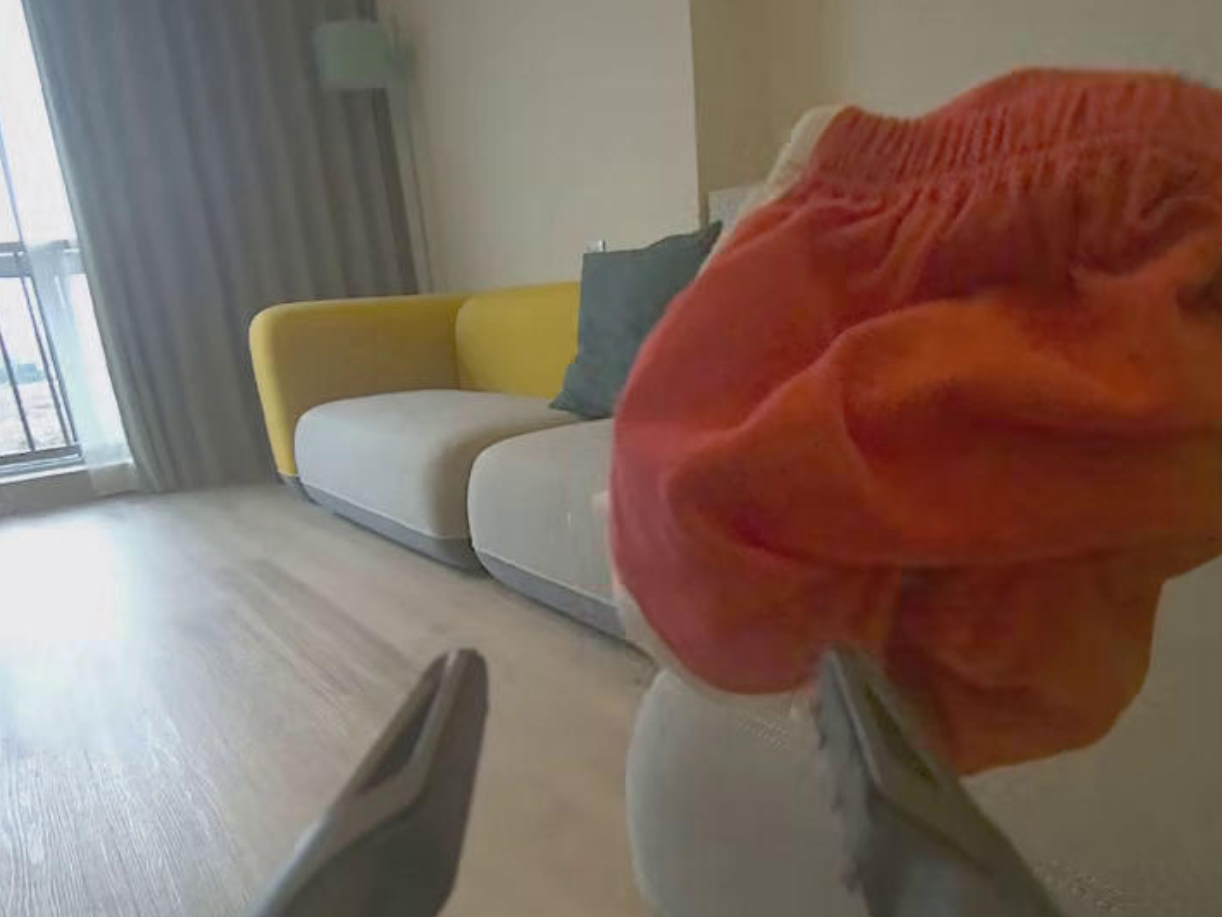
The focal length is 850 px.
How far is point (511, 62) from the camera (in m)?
2.831
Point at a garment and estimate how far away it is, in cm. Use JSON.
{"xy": [960, 359], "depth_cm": 12.2}
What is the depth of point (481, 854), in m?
1.024
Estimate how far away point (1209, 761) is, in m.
0.481
